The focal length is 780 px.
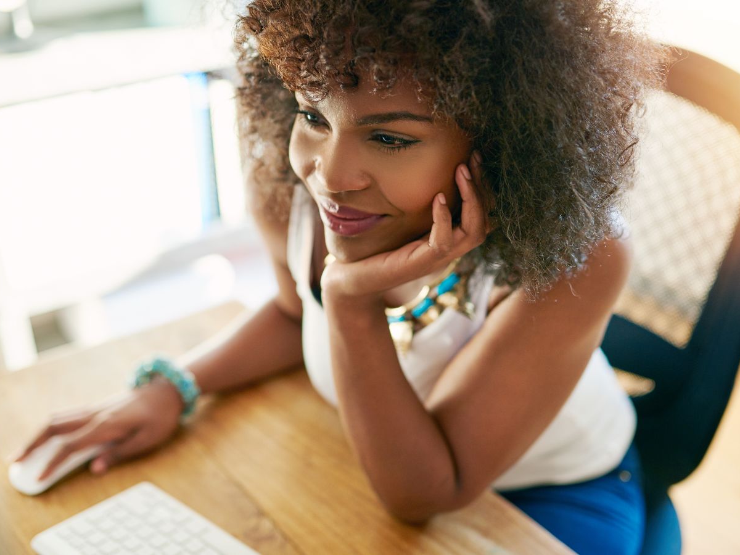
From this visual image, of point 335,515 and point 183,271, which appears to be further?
point 183,271

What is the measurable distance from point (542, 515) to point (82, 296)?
1.59m

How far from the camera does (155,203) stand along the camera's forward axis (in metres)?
2.26

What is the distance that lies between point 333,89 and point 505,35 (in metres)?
0.17

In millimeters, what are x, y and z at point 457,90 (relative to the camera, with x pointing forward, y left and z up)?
(713, -79, 169)

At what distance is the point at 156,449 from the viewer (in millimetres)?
989

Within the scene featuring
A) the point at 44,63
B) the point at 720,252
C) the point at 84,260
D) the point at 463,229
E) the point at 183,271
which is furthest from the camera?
the point at 183,271

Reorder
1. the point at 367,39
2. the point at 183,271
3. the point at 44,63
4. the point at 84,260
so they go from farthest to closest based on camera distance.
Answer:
the point at 183,271, the point at 84,260, the point at 44,63, the point at 367,39

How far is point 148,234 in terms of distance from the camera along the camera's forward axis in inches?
90.1

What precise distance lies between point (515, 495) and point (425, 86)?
62 centimetres

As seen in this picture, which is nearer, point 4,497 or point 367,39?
point 367,39

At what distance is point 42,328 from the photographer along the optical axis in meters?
2.57

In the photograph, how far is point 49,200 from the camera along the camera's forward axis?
6.78ft

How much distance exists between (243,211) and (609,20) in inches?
71.1

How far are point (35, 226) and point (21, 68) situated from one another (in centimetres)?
44

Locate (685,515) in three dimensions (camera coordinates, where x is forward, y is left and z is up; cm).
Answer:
(199, -78, -59)

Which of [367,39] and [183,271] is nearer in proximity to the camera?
[367,39]

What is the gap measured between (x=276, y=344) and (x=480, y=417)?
360 millimetres

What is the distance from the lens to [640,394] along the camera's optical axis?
118 cm

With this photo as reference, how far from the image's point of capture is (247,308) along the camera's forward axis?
131cm

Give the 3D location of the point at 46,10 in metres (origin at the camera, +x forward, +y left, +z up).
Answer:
(2.18, 0.92, 0.75)

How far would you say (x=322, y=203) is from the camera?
0.87 meters

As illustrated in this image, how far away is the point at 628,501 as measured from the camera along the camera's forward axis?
43.5 inches
